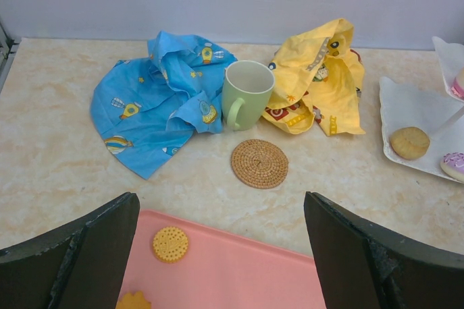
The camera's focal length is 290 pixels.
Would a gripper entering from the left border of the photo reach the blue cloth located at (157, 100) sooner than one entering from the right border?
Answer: yes
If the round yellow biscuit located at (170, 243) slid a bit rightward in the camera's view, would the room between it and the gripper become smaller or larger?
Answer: smaller
